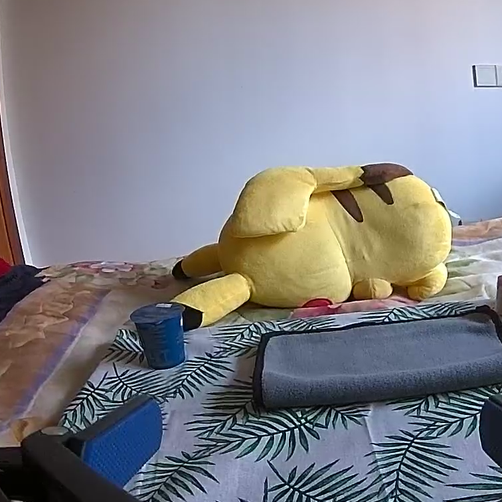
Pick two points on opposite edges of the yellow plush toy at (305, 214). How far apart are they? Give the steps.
Real size ≈ 20.9 cm
Endpoints: (300, 167), (316, 299)
Apparent size = √((316 − 300)² + (299 − 167)²) = 133 px
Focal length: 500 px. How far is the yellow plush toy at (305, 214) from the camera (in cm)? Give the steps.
Depth = focal length × real size / apparent size = 500 × 20.9 / 133 = 78.6 cm
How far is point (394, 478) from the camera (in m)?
0.36
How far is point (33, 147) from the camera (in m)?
1.62
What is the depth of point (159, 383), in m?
0.53
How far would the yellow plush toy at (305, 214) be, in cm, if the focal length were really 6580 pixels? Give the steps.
Depth = focal length × real size / apparent size = 6580 × 20.9 / 133 = 1034.0 cm
